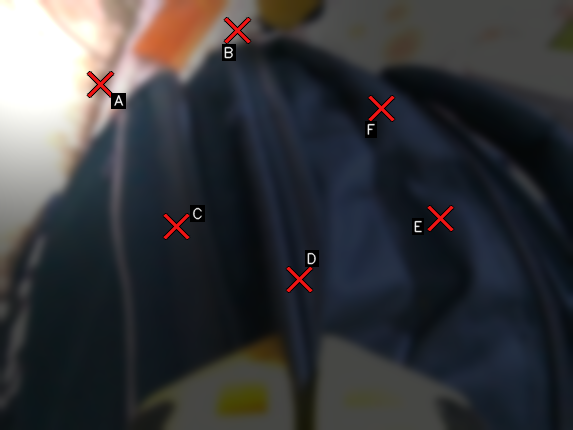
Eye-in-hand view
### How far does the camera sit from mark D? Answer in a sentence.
Mark D sits about 9 centimeters away.

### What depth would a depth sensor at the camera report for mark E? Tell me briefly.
Depth: 11 centimeters.

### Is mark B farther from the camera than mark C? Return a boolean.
true

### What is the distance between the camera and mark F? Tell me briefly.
13 centimeters, roughly.

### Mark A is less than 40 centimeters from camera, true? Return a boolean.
false

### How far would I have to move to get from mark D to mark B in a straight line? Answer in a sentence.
I'd say 44 centimeters.

